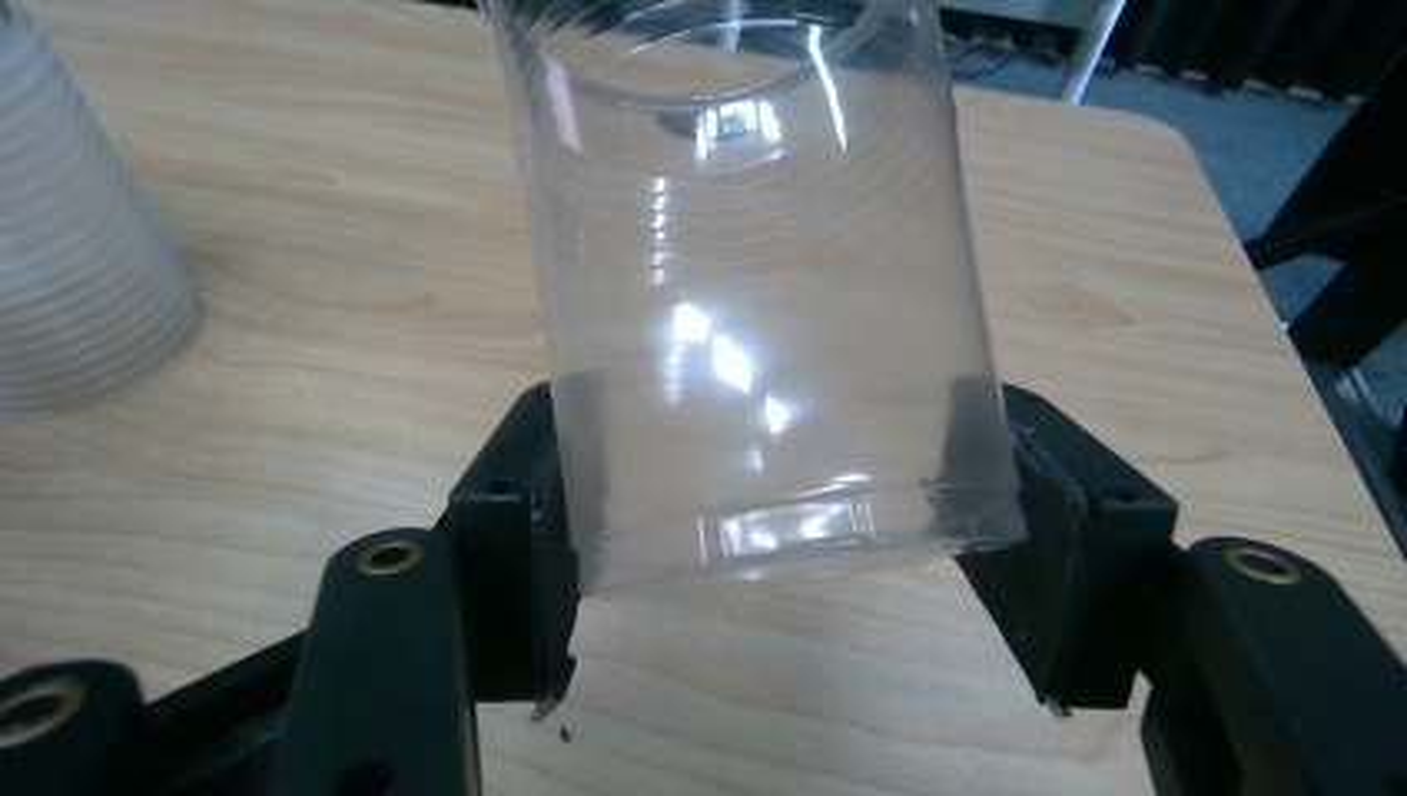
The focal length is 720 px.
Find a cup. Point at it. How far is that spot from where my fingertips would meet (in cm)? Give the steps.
Where the fingertips would meet: at (758, 452), depth ≈ 11.2 cm
Cup: at (784, 436), depth ≈ 7.5 cm
Forward = object depth - fingertip depth = 7.5 - 11.2 = -3.7 cm
Right of the fingertips ≈ 0.0 cm
Down from the fingertips ≈ -0.4 cm
Distance = sqrt(forward^2 + right^2 + down^2) = sqrt((-3.7)^2 + 0.0^2 + (-0.4)^2) = 3.7 cm
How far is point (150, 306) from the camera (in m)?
0.219
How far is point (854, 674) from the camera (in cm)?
17.7
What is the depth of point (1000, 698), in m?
0.175
